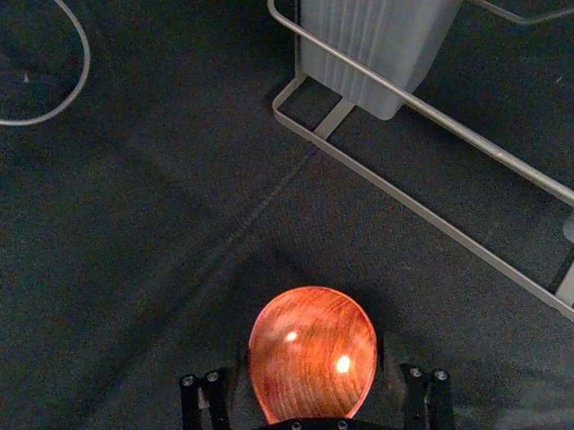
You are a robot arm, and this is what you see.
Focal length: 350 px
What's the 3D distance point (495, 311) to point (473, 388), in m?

0.043

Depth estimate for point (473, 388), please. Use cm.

18.8

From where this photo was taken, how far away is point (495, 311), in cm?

19.7

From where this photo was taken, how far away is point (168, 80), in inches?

9.8

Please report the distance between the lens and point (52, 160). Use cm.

23.4

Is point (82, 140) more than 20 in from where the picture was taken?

no

